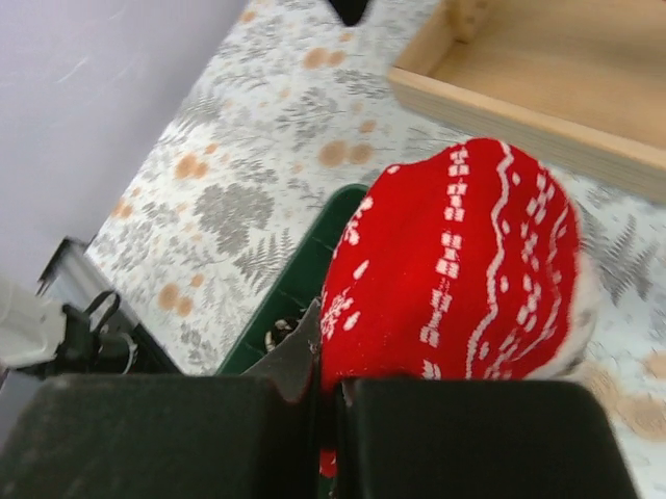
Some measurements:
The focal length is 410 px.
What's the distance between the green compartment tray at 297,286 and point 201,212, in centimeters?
27 centimeters
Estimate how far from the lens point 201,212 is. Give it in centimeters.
60 centimeters
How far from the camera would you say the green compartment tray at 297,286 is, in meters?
0.40 meters
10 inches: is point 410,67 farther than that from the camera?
yes
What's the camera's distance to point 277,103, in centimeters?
60 centimeters
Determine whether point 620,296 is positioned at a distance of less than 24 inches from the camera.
yes
